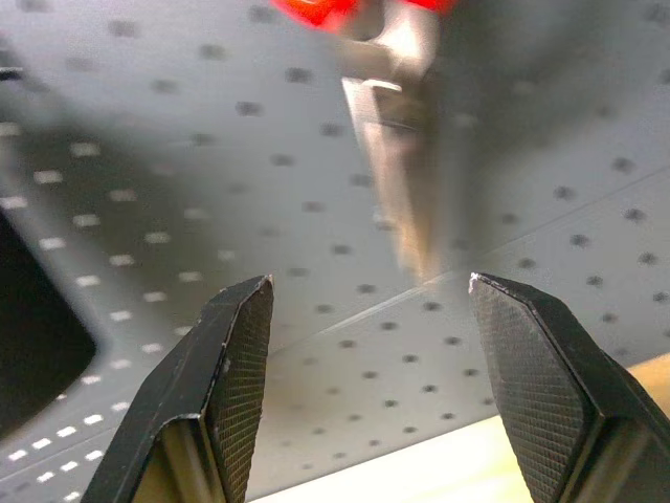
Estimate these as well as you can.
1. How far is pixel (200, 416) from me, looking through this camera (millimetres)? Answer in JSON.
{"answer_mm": 58}
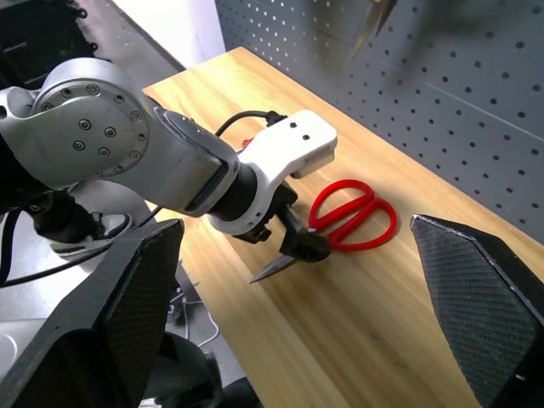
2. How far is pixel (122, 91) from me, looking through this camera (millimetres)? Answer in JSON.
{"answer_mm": 177}
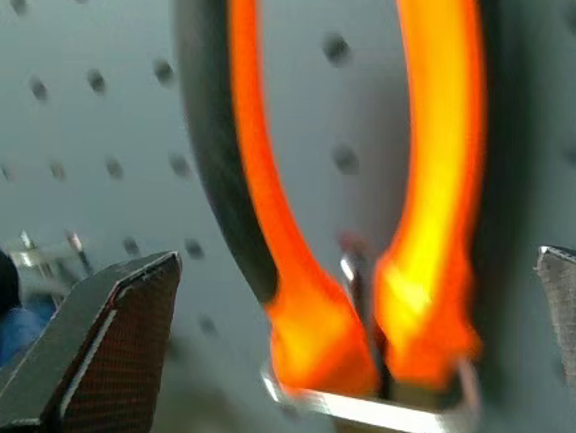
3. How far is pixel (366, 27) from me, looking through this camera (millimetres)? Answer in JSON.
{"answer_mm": 133}
